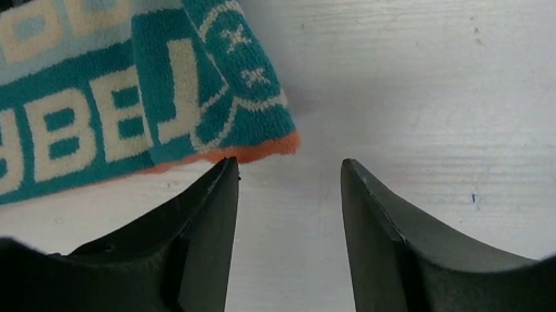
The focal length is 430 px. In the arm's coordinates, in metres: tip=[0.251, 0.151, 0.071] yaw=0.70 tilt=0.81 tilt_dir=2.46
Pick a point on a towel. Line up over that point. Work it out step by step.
Towel: pixel (79, 97)
Where the gripper would land: (313, 144)
Error right in the image ≈ -0.123 m
Error up in the image ≈ 0.021 m
Image right, in the arm's axes = (cos(yaw), sin(yaw)) = (cos(0.70), sin(0.70)) = (0.765, 0.644)
Image up, in the arm's axes = (-sin(yaw), cos(yaw)) = (-0.644, 0.765)
Move = error right × image right + error up × image up = -0.123 × (0.765, 0.644) + 0.021 × (-0.644, 0.765) = (-0.108, -0.063) m
New position = tip + move = (0.251, 0.151) + (-0.108, -0.063) = (0.143, 0.088) m
Length of the move = √((-0.108)² + (-0.063)²) = 0.125 m
Lined up already (within 0.02 m)? 0.125 ≥ 0.02, so no
